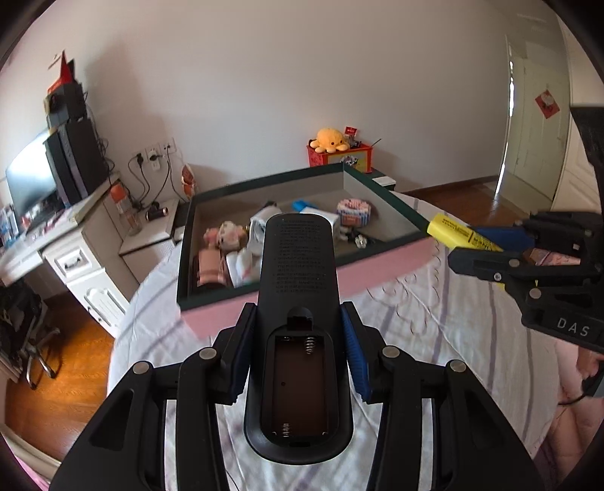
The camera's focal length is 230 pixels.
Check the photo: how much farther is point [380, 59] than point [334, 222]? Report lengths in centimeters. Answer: 77.9
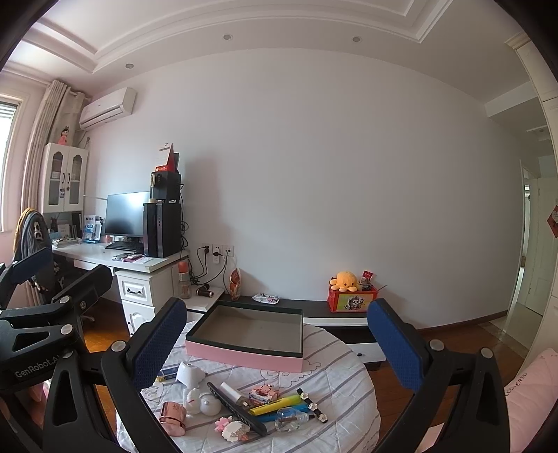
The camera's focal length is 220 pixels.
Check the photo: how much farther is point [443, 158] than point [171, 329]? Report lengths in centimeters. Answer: 139.7
